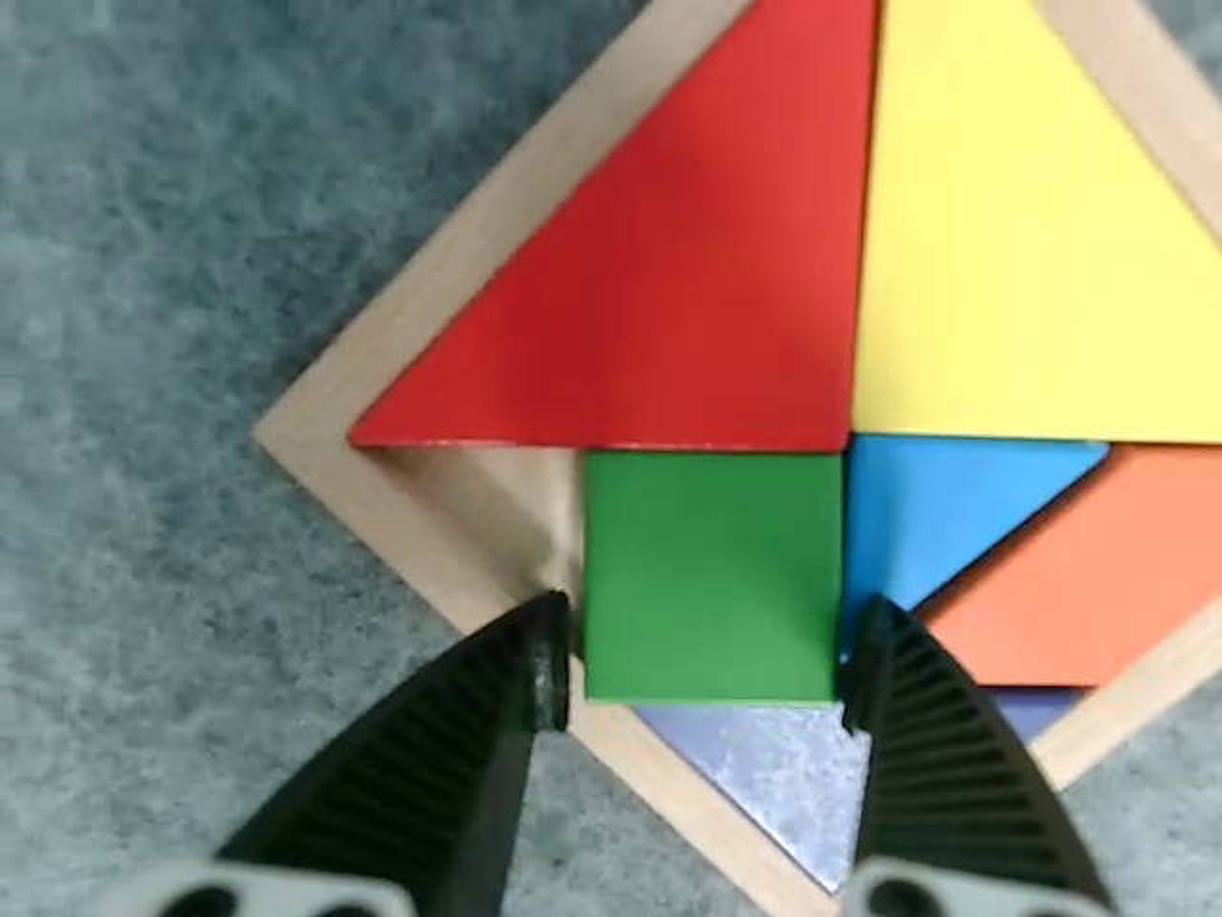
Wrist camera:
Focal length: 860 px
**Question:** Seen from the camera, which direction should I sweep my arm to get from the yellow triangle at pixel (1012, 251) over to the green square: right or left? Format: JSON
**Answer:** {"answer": "left"}

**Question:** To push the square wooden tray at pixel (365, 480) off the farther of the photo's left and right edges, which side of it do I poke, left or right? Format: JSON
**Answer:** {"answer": "left"}

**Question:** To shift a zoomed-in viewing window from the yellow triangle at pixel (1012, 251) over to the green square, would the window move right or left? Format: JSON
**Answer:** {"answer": "left"}

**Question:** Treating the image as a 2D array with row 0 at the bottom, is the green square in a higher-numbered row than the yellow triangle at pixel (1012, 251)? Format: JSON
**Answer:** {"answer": "no"}

